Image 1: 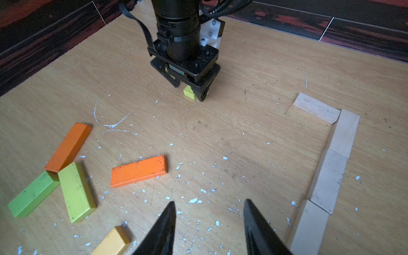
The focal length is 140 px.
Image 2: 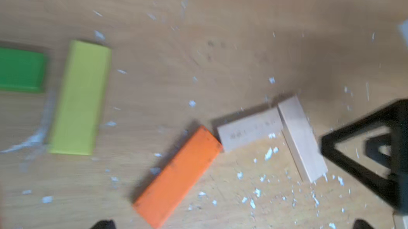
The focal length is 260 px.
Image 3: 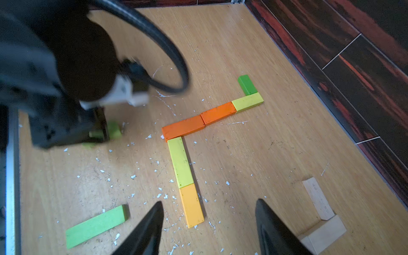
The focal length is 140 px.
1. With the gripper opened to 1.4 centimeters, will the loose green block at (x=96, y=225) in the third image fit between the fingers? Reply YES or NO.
NO
